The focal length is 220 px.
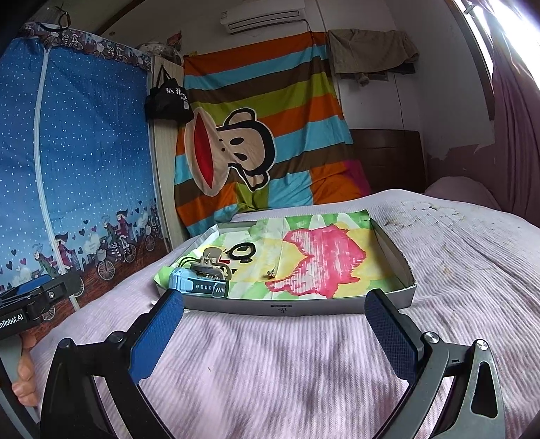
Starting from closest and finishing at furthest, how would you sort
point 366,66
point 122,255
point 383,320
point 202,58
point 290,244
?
1. point 383,320
2. point 290,244
3. point 122,255
4. point 366,66
5. point 202,58

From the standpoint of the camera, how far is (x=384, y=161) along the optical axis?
4.865 ft

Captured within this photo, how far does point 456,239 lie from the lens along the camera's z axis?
0.873ft

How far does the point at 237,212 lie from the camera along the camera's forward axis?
134.7cm

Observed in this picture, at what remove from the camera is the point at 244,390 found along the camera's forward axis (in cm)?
14.7

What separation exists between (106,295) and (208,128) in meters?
1.448

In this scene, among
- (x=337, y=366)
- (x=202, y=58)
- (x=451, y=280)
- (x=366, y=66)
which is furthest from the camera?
(x=202, y=58)

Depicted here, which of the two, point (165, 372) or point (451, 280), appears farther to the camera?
point (451, 280)

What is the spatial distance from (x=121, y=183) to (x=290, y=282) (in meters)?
1.004

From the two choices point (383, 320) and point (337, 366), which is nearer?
point (383, 320)

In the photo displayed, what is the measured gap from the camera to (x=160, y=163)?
1275 millimetres

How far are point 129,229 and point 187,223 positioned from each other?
1.766 feet

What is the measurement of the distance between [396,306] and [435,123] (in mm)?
1668

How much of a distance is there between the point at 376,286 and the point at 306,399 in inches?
7.14

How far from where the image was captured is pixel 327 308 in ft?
0.706

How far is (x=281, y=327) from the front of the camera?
210mm

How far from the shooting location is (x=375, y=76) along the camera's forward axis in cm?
136.1

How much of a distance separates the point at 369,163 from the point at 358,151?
0.123 m

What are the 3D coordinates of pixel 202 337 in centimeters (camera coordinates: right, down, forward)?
(-7.5, 13.0, 20.6)

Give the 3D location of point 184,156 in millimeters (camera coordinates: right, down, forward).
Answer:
(-614, -457, 1417)

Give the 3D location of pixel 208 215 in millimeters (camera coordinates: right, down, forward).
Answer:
(-402, -27, 1371)

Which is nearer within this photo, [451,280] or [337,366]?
[337,366]

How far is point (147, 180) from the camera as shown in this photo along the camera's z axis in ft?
3.568
